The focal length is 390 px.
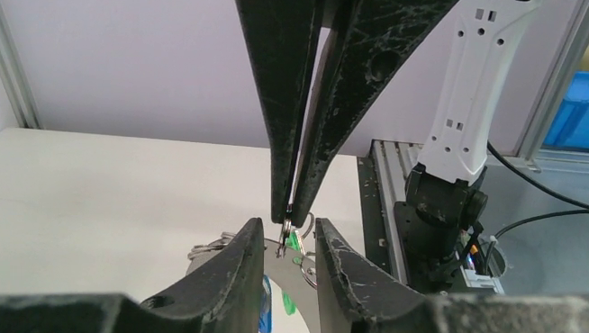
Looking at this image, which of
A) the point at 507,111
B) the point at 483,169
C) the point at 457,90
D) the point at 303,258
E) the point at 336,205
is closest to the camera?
the point at 303,258

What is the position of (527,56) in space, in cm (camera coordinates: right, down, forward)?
(40.6, -19.2, 68.0)

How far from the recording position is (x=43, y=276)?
0.464 meters

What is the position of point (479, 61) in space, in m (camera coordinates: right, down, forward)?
(0.170, -0.096, 0.360)

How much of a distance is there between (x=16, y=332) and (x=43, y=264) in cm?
54.7

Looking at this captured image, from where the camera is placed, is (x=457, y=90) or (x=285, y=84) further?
(x=457, y=90)

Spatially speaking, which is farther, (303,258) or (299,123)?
(303,258)

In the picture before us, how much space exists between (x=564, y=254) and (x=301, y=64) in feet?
1.968

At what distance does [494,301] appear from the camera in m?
0.033

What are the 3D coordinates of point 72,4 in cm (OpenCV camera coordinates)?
(-39.8, -29.1, 70.2)

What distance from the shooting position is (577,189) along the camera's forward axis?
2.248ft

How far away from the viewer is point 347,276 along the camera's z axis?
8.8 cm

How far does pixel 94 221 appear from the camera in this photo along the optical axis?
55.2 cm

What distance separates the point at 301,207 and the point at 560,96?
0.736 m

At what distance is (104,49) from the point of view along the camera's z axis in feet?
2.431

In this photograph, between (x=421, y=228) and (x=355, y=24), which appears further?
(x=421, y=228)

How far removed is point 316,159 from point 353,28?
46 millimetres

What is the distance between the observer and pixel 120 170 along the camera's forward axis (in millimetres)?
666

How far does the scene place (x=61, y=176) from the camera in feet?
2.099

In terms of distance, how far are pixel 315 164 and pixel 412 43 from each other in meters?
0.050

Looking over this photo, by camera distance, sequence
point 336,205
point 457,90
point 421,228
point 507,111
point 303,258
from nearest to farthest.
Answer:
point 303,258 → point 457,90 → point 421,228 → point 336,205 → point 507,111

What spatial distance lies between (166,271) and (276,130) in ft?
1.368

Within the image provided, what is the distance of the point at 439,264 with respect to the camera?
1.614 feet
